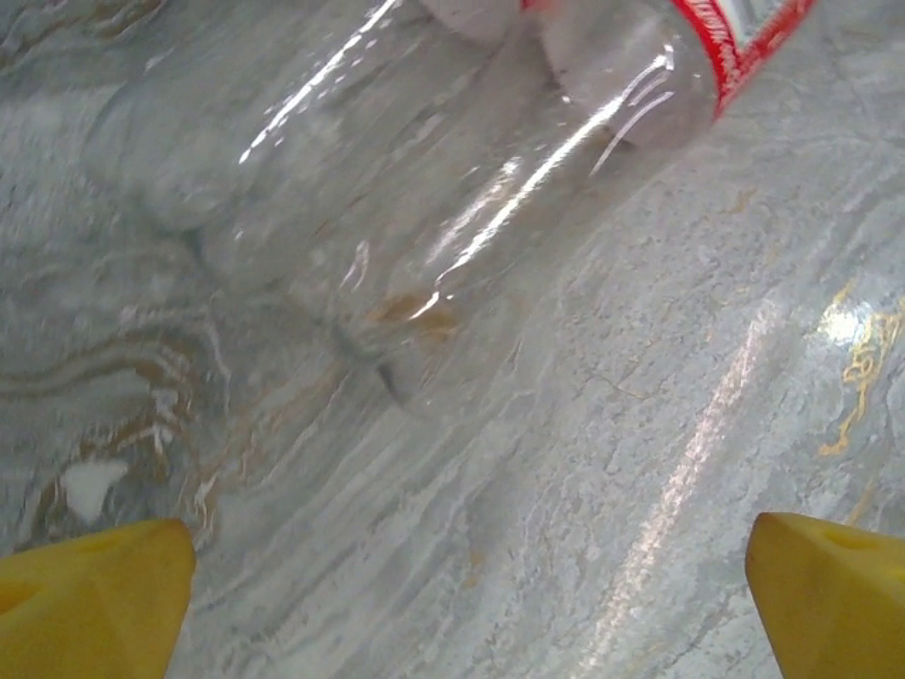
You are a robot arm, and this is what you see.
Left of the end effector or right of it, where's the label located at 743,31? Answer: Right.
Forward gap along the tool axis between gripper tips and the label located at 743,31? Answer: 9.3 cm.
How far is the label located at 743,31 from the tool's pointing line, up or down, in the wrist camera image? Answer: 8.2 cm up.
